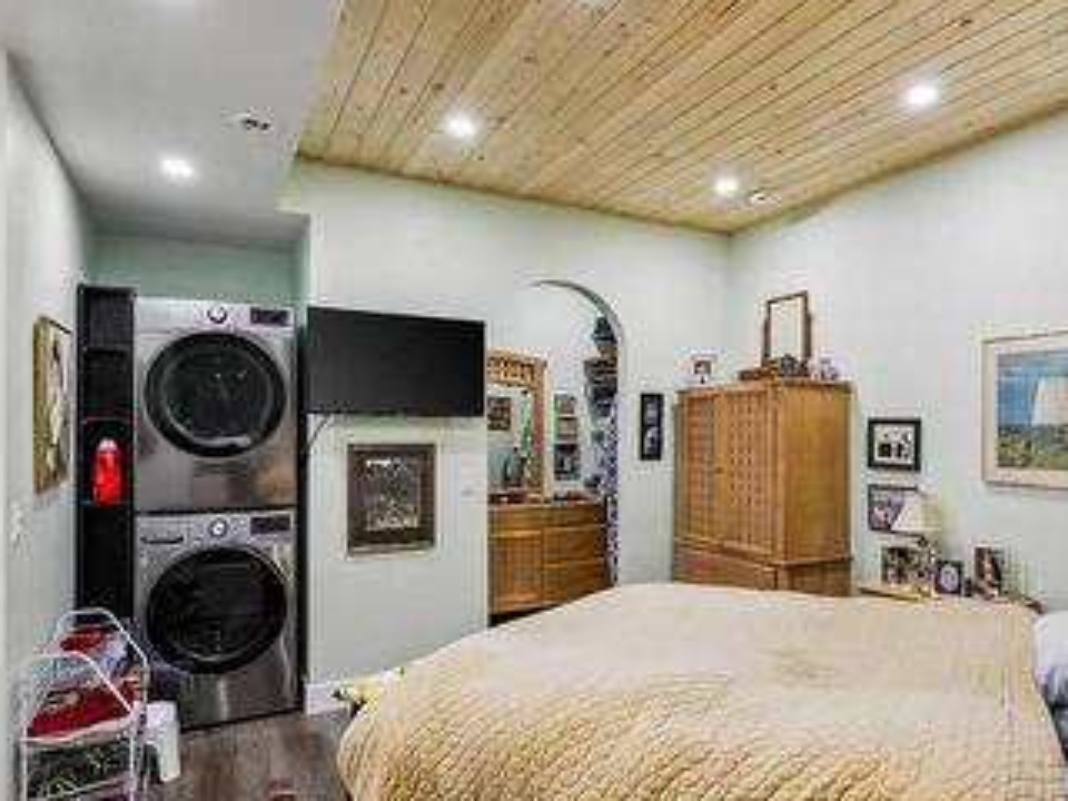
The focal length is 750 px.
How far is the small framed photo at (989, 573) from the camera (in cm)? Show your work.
Opposite edges: (987, 546), (987, 600)
Actual size ≈ 25.9 cm
Apparent size = 600 − 546 = 54 px
Distance from the camera = focal length × actual size ÷ apparent size = 750 × 25.9 ÷ 54 = 359.7 cm
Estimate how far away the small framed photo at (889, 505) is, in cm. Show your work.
Opposite edges: (889, 483), (889, 534)
Actual size ≈ 28.9 cm
Apparent size = 534 − 483 = 51 px
Distance from the camera = focal length × actual size ÷ apparent size = 750 × 28.9 ÷ 51 = 425.0 cm
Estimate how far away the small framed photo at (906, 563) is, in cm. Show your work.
Opposite edges: (880, 566), (932, 566)
Actual size ≈ 28.3 cm
Apparent size = 932 − 880 = 52 px
Distance from the camera = focal length × actual size ÷ apparent size = 750 × 28.3 ÷ 52 = 408.2 cm
